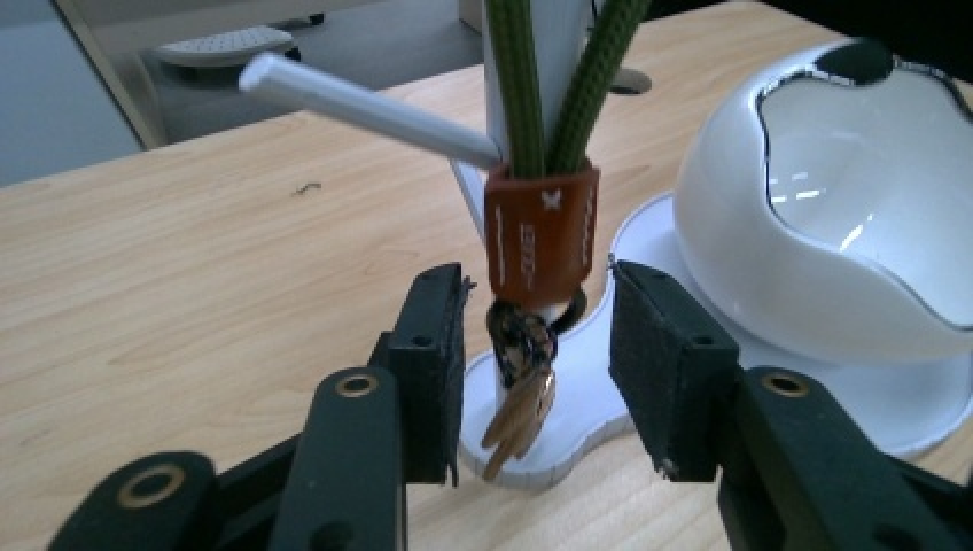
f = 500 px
Q: Which direction word would mislead someone about where the brown leather sleeve at (540, 237) is relative to the white peg at (370, 109), left or right?
A: left
Q: Which direction of camera yaw, right or left, would bring the dish at (852, 207) closer to the middle of the image?
A: right
Q: Taking error as where the robot ended minus where it should be, in image x increasing rightward: if it should be at the white peg at (370, 109) but ended at the brown leather sleeve at (540, 237), is the error negative or positive?
A: positive
Q: Someone facing the camera is told to glance toward the dish at (852, 207). With 12 o'clock straight ahead, should they glance nearer 9 o'clock or 3 o'clock?
A: 9 o'clock
